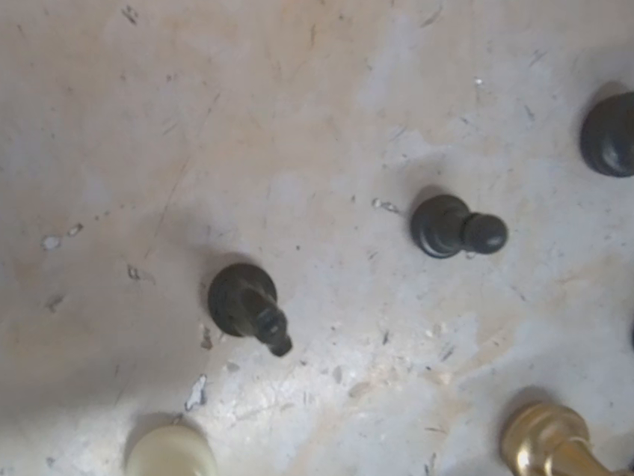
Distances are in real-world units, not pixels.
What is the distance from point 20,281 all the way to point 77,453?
1.74 inches

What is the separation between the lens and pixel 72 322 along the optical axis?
0.361 ft

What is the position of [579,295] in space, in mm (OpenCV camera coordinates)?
(71, 16, 172)

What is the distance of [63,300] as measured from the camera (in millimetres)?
108

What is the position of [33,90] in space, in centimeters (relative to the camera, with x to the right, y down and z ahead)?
(-6.2, -3.1, 9.9)

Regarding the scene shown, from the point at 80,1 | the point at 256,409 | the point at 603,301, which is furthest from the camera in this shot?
the point at 603,301

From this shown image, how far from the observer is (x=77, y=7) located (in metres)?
0.101

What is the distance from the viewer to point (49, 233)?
105mm

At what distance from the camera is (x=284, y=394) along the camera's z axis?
0.137 metres

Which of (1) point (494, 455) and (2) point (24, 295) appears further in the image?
(1) point (494, 455)

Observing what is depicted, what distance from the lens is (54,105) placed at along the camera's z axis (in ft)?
0.333

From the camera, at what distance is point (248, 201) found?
0.125 m

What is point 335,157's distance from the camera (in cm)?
13.3

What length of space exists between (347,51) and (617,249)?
0.325 feet

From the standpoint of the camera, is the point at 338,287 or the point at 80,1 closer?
the point at 80,1

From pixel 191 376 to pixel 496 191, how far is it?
3.71 inches

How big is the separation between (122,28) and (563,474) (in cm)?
15.9

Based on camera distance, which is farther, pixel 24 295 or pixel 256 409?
pixel 256 409

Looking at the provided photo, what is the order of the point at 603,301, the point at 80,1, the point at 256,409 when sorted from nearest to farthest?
the point at 80,1, the point at 256,409, the point at 603,301

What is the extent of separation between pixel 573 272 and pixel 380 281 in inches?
2.35

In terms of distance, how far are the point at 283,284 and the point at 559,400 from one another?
0.096 meters

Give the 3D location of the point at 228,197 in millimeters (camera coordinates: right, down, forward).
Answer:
(-22, -9, 122)

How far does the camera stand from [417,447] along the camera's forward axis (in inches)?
6.21
